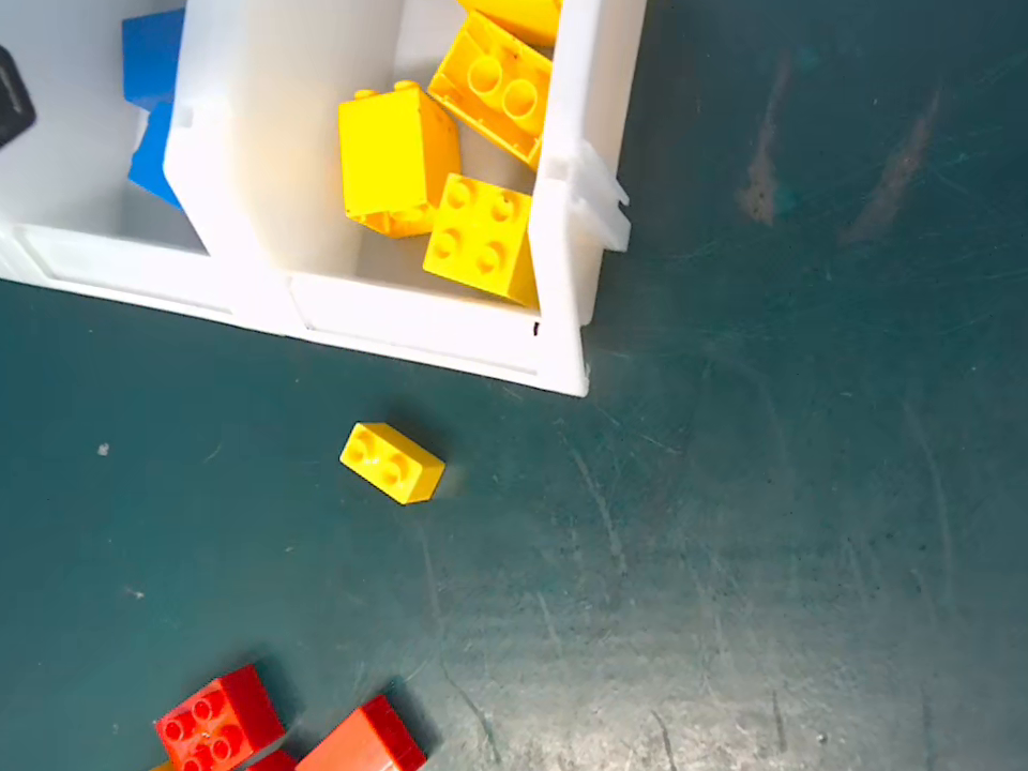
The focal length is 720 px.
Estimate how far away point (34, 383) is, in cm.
33.3
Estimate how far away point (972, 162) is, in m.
0.246
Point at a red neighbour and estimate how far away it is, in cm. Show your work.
Position in the image: (222, 724)
Opposite edges: (195, 694), (241, 762)
Size in pixels = √((241 - 195)² + (762 - 694)²) = 82 px
True size ≈ 3.2 cm
Depth = focal length · true size / size in pixels = 720 · 3.2 / 82 = 28.1 cm
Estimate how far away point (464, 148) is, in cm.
28.3
